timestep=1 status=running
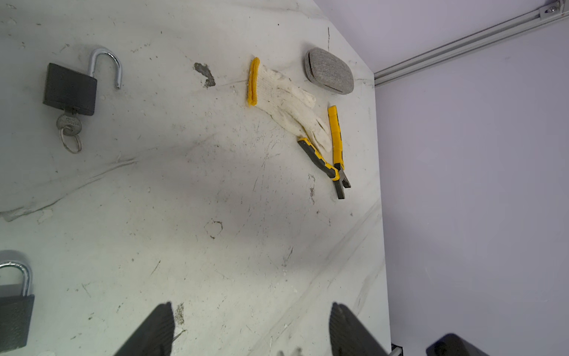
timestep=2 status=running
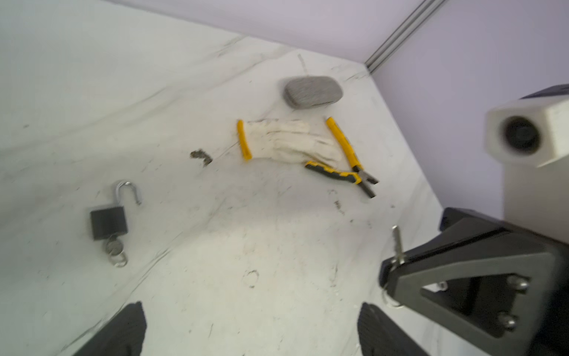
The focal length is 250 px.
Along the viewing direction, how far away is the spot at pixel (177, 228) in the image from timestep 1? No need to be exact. About 10 inches from the camera.
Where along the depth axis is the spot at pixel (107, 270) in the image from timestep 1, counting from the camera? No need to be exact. 7 inches.
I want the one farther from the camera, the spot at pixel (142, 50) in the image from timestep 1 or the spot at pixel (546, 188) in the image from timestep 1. The spot at pixel (546, 188) in the image from timestep 1 is further away.
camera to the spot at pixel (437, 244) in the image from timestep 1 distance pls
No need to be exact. Roughly 27 inches from the viewpoint.
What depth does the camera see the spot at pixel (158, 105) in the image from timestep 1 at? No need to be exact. Roughly 9 inches from the viewpoint.
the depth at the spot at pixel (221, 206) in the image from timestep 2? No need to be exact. It's roughly 13 inches from the lens.
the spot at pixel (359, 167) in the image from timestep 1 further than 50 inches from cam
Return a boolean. False
